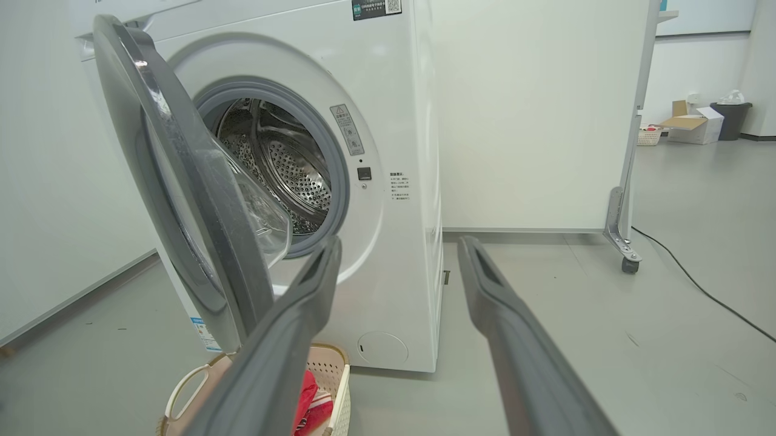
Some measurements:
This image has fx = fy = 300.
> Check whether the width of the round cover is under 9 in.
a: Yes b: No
a: Yes
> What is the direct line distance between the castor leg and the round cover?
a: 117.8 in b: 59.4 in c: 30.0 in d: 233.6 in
c: 30.0 in
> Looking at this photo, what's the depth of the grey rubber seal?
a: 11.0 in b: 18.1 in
b: 18.1 in
